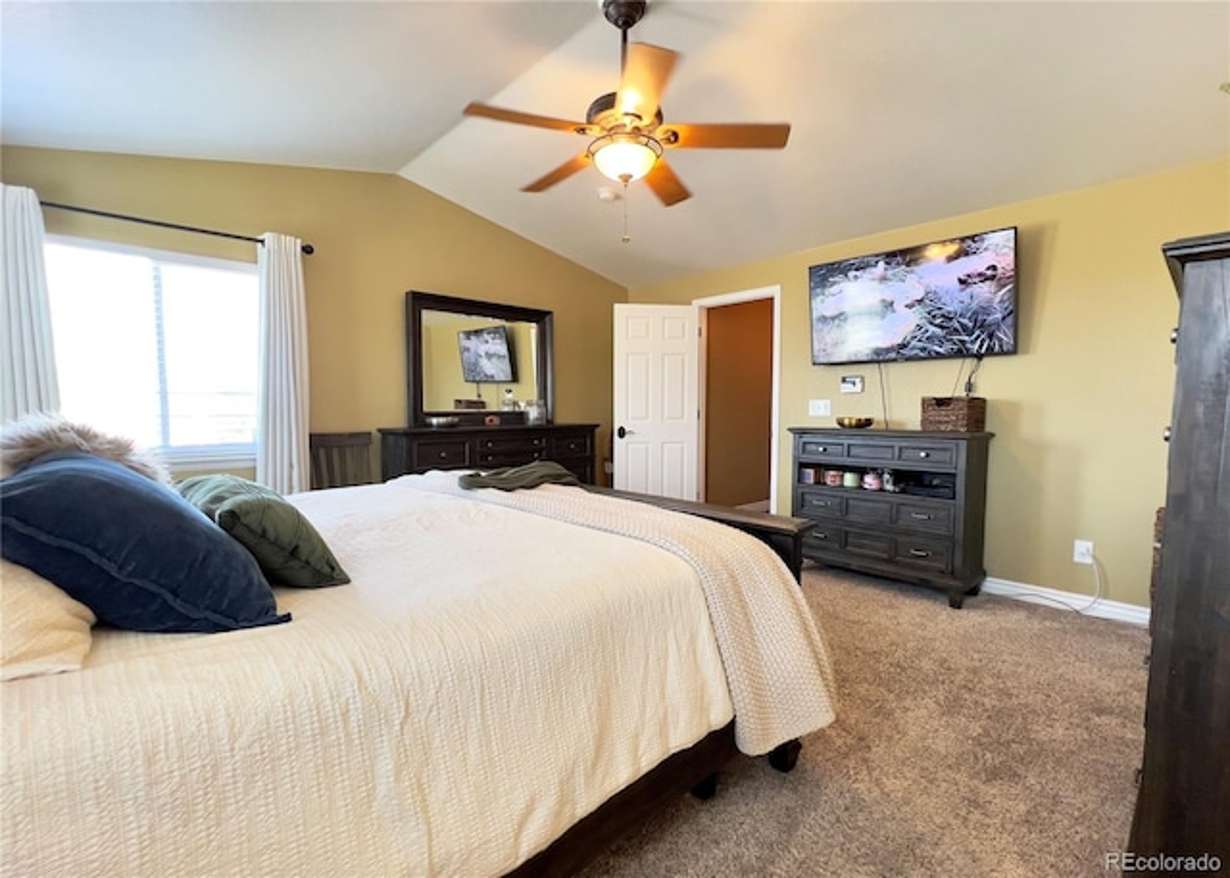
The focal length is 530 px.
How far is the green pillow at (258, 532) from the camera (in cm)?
117.3
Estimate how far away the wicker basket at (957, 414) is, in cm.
326.2
